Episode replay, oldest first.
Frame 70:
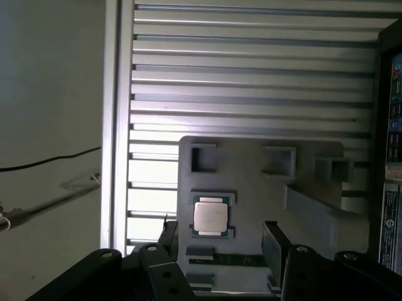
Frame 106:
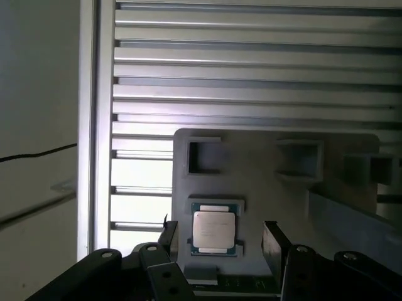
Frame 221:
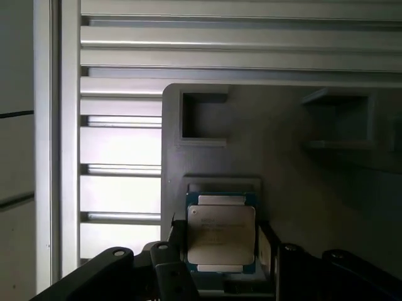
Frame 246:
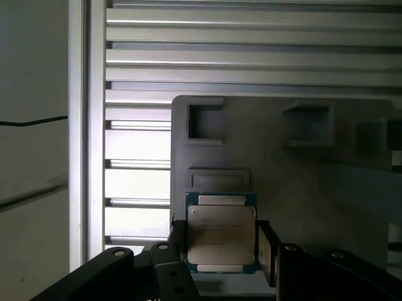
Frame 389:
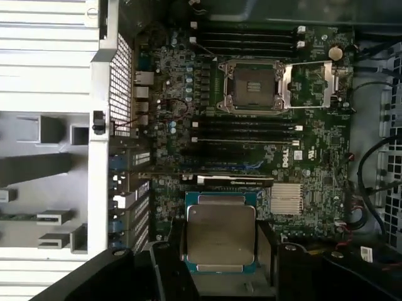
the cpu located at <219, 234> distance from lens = 156 millimeters
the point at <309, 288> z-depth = 82 millimeters
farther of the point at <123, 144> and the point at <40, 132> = the point at <40, 132>
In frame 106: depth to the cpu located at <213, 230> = 249 millimeters
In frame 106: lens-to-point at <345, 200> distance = 261 millimeters
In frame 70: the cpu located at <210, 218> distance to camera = 315 millimeters
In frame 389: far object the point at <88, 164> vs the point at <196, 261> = the point at <88, 164>
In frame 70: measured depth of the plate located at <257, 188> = 327 millimeters
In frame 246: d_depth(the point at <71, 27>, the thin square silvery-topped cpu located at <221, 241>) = 90 millimeters
